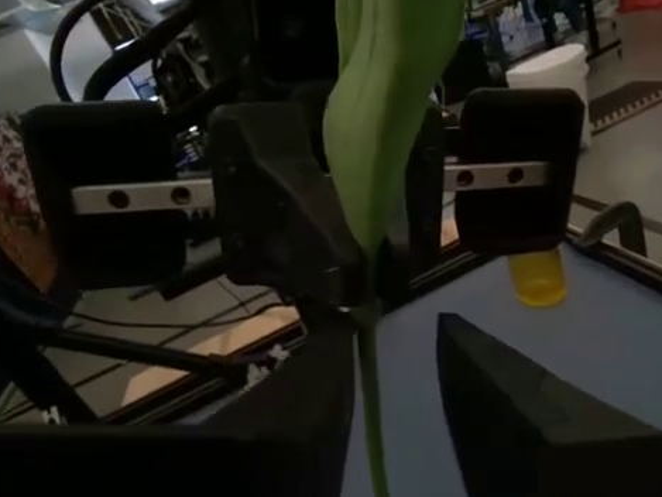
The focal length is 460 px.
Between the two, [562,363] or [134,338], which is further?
[134,338]

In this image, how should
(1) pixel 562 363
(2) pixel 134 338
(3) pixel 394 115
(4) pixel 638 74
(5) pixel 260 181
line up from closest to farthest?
1. (3) pixel 394 115
2. (5) pixel 260 181
3. (1) pixel 562 363
4. (2) pixel 134 338
5. (4) pixel 638 74

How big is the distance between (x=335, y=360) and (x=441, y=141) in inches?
3.89

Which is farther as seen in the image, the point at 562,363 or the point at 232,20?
the point at 562,363

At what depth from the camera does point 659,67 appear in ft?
10.913

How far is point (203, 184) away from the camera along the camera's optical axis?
0.519 ft

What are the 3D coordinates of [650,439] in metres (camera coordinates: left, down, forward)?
(-0.028, 0.017, 0.038)

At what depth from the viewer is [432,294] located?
2.168ft

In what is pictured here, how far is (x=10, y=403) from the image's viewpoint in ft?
9.119

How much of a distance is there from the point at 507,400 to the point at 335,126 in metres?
0.059

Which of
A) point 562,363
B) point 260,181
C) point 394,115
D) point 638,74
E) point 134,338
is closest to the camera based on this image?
point 394,115

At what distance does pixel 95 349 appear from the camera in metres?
0.598

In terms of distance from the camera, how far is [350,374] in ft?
0.295

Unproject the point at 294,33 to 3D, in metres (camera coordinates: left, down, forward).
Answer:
(0.014, -0.081, 0.173)

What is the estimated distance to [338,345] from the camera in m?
0.085

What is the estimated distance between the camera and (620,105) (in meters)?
3.065

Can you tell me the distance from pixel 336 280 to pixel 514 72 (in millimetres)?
2827

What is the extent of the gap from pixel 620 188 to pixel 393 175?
2604 millimetres

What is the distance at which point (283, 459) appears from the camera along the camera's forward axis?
4.2 centimetres

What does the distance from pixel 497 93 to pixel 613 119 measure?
3396 mm

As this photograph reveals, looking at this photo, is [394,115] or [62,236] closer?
[394,115]

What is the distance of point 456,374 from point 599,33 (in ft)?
16.780

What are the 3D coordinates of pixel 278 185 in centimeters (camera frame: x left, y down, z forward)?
(1.4, -1.6, 12.2)
